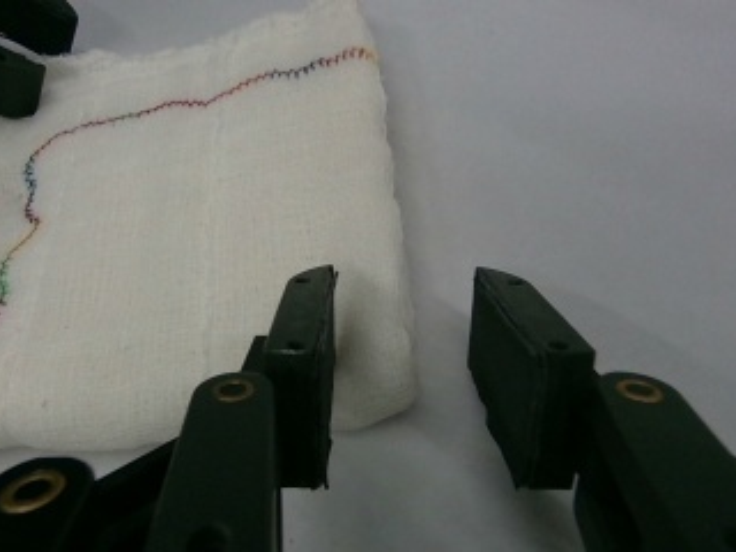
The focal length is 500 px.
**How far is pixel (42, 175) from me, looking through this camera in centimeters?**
16.2

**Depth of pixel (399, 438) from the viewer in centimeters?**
11.1

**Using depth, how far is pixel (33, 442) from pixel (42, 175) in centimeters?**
10.1

